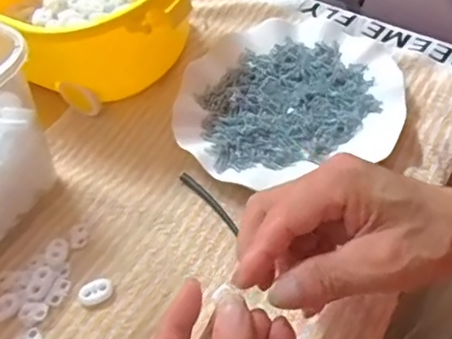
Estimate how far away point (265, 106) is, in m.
0.450
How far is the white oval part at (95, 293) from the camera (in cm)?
36.9
